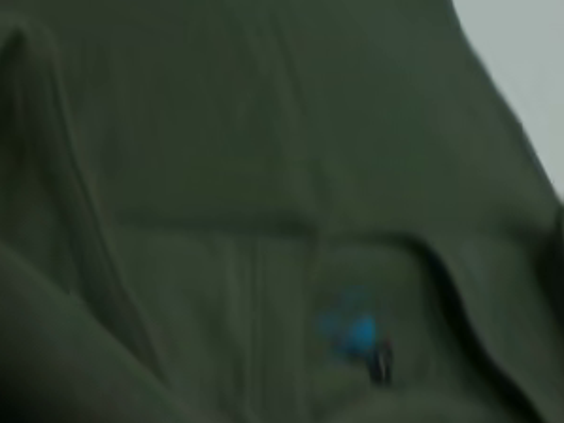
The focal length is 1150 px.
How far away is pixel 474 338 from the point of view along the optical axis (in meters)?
0.47

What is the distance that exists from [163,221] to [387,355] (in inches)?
4.11

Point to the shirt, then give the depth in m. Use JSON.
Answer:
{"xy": [155, 78], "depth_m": 0.405}

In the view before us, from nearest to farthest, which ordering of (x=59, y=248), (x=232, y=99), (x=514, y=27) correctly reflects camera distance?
(x=59, y=248), (x=232, y=99), (x=514, y=27)

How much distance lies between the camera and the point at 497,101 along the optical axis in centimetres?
63.8

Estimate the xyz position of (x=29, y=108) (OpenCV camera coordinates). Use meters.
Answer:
(-0.076, -0.031, 0.341)

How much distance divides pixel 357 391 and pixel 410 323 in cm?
5.9

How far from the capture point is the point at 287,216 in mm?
419

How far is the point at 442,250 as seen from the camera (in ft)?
1.62

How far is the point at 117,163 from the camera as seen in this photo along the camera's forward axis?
363 millimetres

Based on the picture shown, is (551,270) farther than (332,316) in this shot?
Yes

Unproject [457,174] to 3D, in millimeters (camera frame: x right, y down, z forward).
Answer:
(82, -17, 549)

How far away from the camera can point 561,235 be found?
57.3 centimetres

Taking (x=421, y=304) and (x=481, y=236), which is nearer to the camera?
(x=421, y=304)

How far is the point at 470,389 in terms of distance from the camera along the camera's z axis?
1.474 feet

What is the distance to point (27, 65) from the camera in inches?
13.74

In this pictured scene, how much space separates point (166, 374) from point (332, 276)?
0.11m

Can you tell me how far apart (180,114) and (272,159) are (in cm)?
4.6
